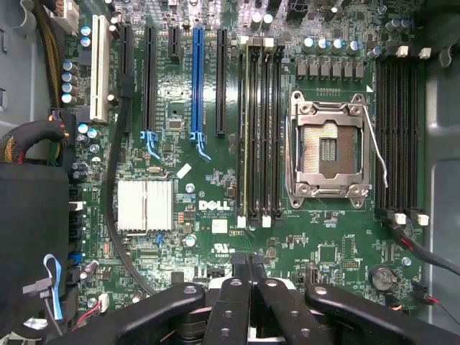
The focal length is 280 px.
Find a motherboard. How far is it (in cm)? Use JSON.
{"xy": [272, 139], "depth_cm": 24.7}
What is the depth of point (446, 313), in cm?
23.4
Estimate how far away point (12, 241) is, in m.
0.158
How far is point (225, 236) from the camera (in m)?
0.246
